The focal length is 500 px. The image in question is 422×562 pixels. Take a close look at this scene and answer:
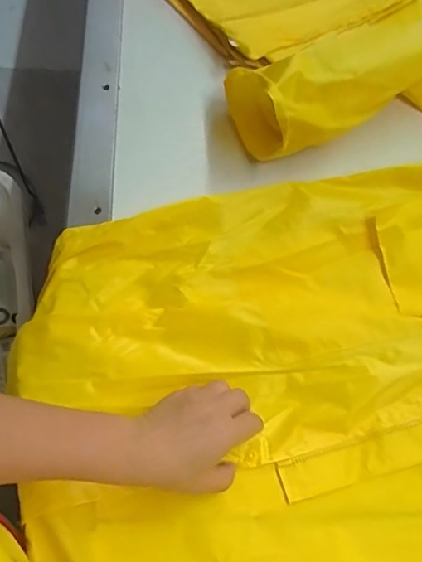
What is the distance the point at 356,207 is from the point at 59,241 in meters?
0.330

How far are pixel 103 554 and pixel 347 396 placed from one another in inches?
10.25

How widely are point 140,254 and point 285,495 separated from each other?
28.2cm

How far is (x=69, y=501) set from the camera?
404mm

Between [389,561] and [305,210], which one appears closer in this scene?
[389,561]

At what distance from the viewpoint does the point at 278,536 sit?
1.417 feet

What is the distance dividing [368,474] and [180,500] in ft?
0.577

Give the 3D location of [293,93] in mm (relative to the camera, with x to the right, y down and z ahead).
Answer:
(85, -197, 539)

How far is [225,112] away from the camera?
0.653m

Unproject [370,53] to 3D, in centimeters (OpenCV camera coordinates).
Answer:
(16.8, -24.1, 54.9)

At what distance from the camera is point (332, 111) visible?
55.7cm

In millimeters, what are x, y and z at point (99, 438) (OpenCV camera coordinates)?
(-83, 118, 364)

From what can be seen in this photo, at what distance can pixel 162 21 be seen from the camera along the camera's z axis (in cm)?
72.5

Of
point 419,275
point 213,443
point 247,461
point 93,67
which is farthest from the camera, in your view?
point 93,67

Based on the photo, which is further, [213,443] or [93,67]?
[93,67]

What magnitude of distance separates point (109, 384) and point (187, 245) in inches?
6.63

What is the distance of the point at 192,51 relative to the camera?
697 millimetres

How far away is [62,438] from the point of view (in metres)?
0.351

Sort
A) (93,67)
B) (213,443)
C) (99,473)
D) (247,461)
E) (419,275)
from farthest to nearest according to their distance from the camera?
(93,67)
(419,275)
(247,461)
(213,443)
(99,473)

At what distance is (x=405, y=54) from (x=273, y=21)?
226 millimetres

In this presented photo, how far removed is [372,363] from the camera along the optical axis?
485mm

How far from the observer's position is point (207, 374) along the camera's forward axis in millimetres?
479

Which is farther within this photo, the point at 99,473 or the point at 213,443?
the point at 213,443
